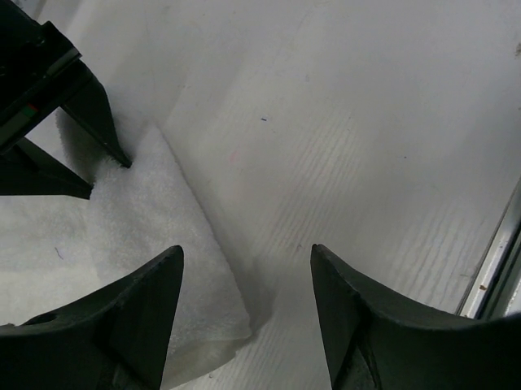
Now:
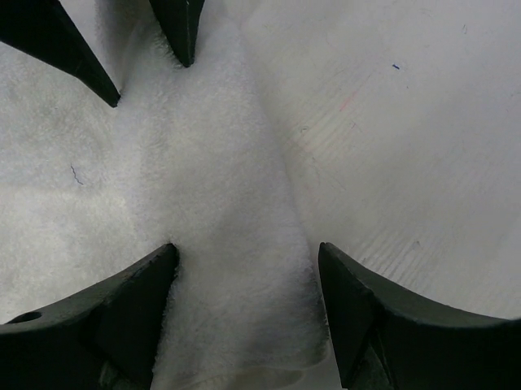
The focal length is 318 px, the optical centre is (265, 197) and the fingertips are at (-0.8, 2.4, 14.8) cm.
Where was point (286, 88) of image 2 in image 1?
[196, 157]
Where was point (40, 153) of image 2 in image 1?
[39, 244]
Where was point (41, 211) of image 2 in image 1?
[47, 281]
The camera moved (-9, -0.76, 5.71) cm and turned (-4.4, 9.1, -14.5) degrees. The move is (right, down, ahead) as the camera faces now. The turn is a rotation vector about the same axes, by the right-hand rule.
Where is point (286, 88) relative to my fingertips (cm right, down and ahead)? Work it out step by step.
In image 1: (196, 157)
Lens distortion: small
With the camera's turn undone = (196, 157) rotated by (4.4, -9.1, 14.5) degrees = (156, 106)
Disparity in x = 156 - 286 = -130 px
Pixels from centre = 156 - 265 = -109 px
Depth = (focal length * move right - pixels from centre * move ahead) / disparity = (318 * (-9) - (-109) * 5.71) / (-130) = (-2862 - (-622.39)) / (-130) = -2239.61 / (-130) = 17.2 cm
Right of the camera = (x - centre x) * depth / focal length = (286 - 265) * 17.2 / 318 = 1.1 cm
Down from the camera = (y - centre y) * depth / focal length = (88 - 197) * 17.2 / 318 = -5.9 cm
From the fingertips = (right, down, depth) - fingertips = (1.1, -5.9, 17.2) - (-0.8, 2.4, 14.8) = (1.9, -8.3, 2.4) cm
If I closed now, would that point be between the fingertips? no
